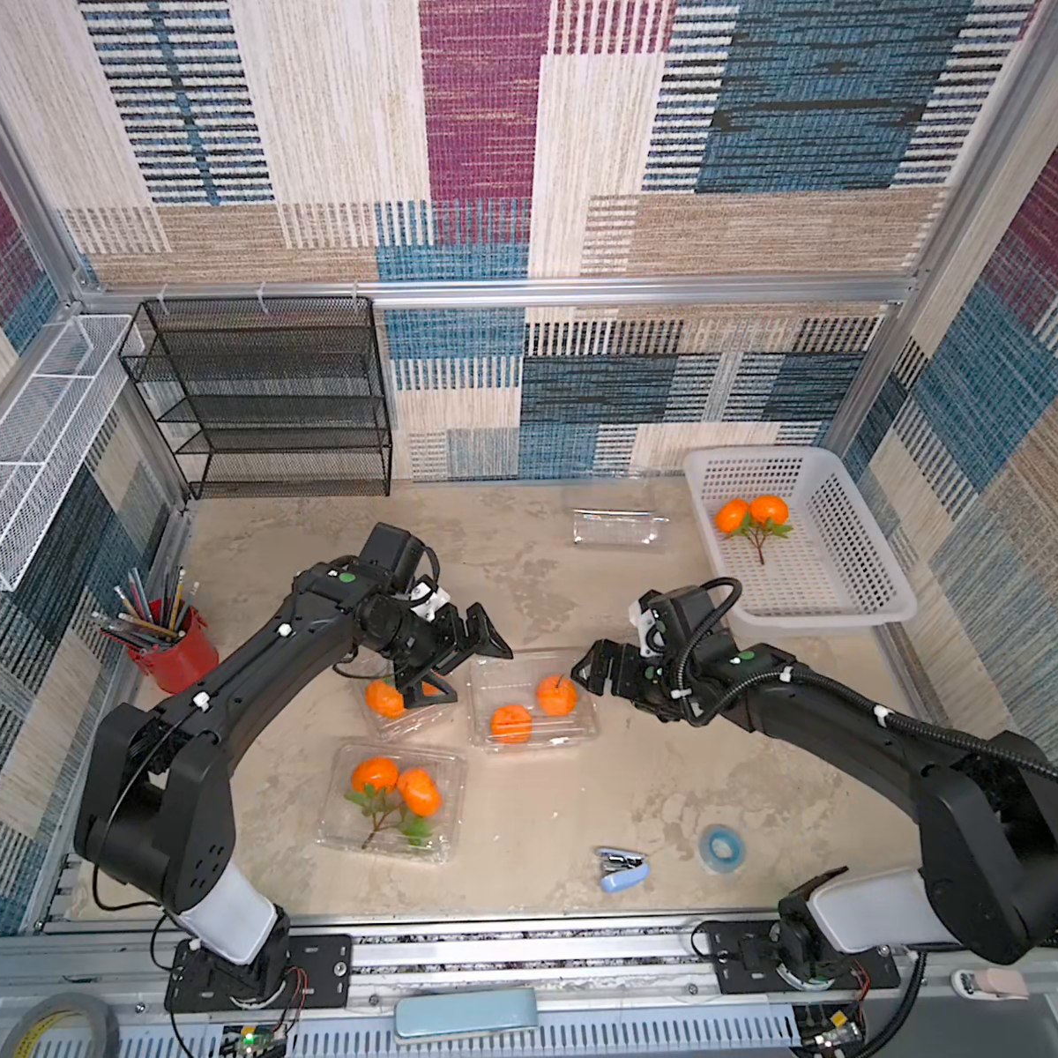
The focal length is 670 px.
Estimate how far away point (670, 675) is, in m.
0.75
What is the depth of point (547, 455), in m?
1.23
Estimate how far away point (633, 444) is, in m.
1.22
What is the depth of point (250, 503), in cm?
122.0
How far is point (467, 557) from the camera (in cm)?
112.7
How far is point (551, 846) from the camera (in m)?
0.84
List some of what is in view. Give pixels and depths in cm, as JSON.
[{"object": "orange pair with leaves", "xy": [757, 517], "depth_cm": 111.8}, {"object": "white plastic perforated basket", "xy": [796, 540], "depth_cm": 113.9}, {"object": "blue tape roll", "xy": [722, 850], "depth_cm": 83.0}, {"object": "blue stapler", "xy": [629, 869], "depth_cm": 80.3}, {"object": "orange in middle container", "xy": [512, 723], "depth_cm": 89.4}]
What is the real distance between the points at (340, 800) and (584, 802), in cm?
31.4
